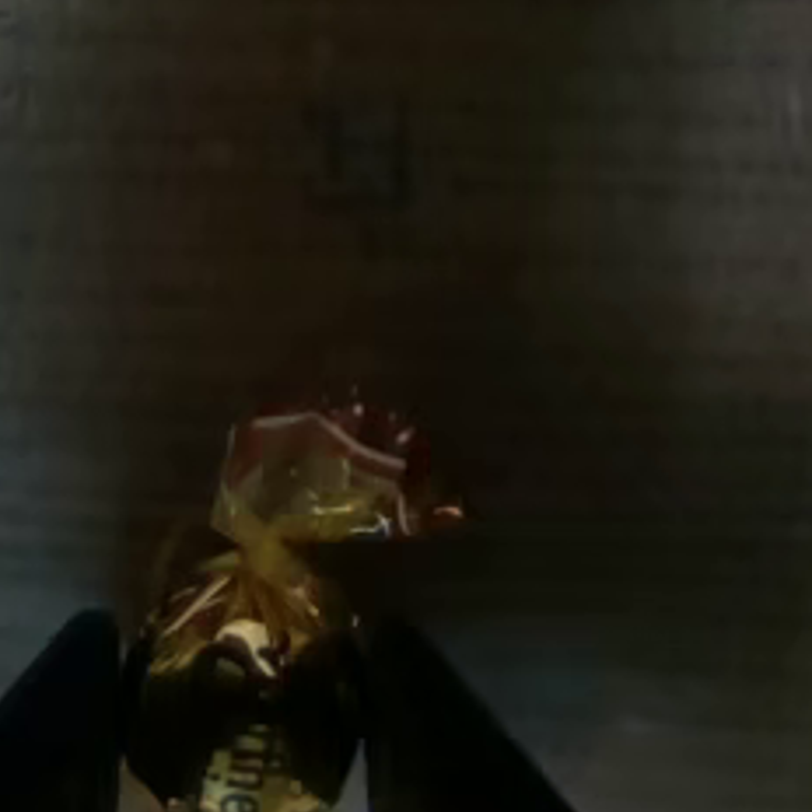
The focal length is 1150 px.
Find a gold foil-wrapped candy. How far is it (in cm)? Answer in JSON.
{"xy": [243, 670], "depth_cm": 8.4}
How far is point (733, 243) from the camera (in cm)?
9.4
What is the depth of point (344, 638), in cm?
8.9
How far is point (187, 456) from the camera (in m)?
0.10
